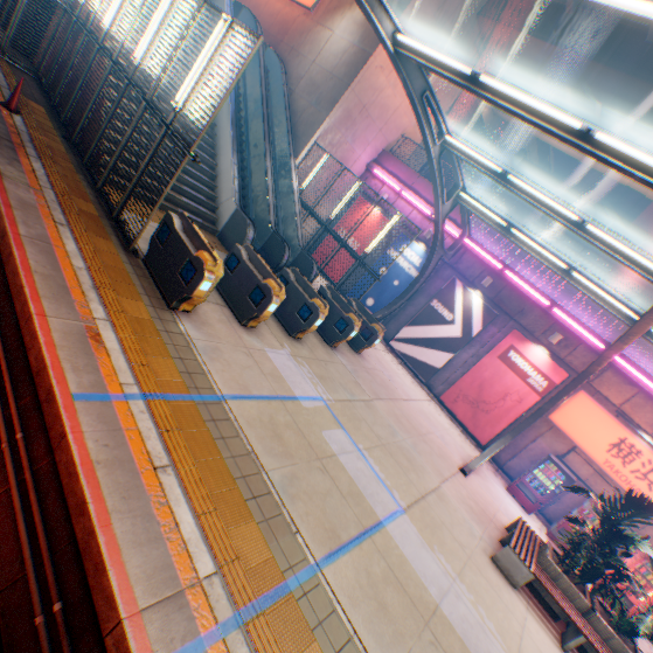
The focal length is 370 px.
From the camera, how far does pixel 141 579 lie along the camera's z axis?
345cm

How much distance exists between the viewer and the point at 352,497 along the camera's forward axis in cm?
674

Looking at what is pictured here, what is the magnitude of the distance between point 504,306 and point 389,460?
10.1 m

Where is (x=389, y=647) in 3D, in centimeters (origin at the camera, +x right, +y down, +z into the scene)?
(83, 421, 469)

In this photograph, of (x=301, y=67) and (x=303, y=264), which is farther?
(x=301, y=67)

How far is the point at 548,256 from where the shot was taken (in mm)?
11582

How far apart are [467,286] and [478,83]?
10767 mm

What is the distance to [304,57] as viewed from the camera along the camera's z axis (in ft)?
62.0

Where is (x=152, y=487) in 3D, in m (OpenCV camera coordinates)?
(-2.02, 1.88, 4.26)

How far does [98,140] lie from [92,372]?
7603 mm

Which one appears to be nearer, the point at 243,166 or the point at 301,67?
the point at 243,166

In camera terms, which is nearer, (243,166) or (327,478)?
(327,478)

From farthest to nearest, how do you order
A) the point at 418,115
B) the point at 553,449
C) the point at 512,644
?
the point at 553,449 > the point at 418,115 > the point at 512,644

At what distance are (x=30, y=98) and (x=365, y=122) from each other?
1334cm

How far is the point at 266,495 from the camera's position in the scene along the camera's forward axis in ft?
17.6

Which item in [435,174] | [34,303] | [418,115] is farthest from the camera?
[435,174]

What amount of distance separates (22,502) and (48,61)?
16.1 metres

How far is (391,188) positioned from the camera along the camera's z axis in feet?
65.2

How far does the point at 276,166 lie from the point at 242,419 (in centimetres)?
1478

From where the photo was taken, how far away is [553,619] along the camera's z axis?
8357 mm

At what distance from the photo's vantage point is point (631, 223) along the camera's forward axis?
31257 millimetres

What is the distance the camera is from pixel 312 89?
18237 millimetres

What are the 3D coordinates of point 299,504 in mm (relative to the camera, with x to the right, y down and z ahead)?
(-413, 2753, 5653)
